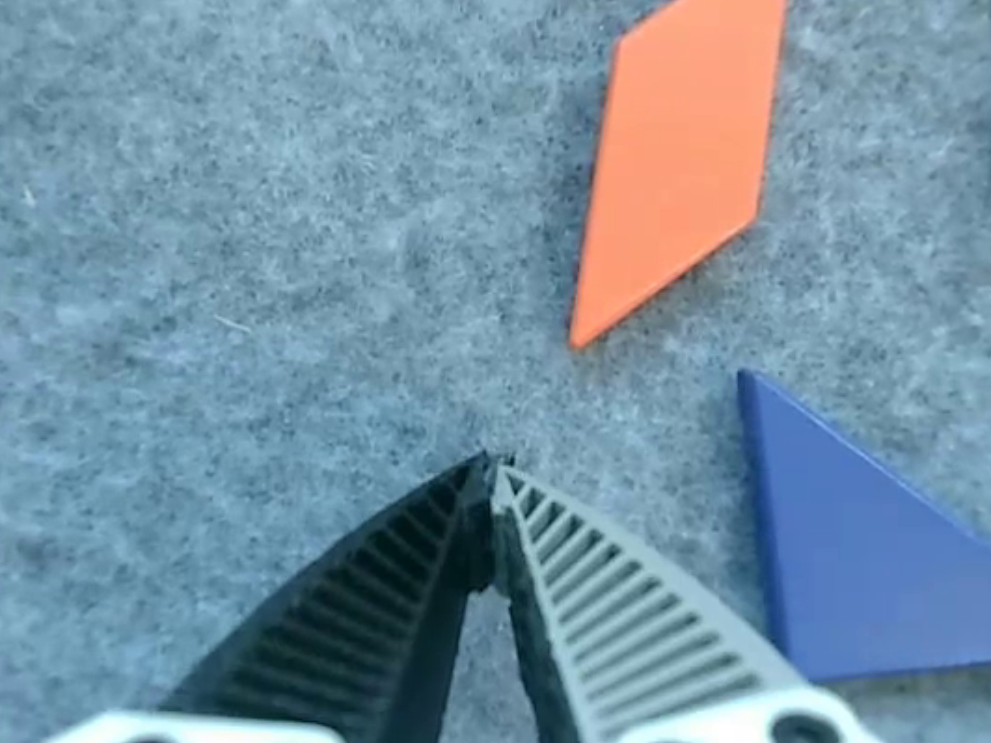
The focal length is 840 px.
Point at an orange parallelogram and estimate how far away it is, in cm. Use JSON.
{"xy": [686, 120], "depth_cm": 12.6}
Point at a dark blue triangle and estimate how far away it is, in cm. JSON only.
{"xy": [882, 585], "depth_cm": 12.0}
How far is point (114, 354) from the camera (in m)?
0.134
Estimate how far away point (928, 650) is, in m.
0.119
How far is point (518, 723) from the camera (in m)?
0.128
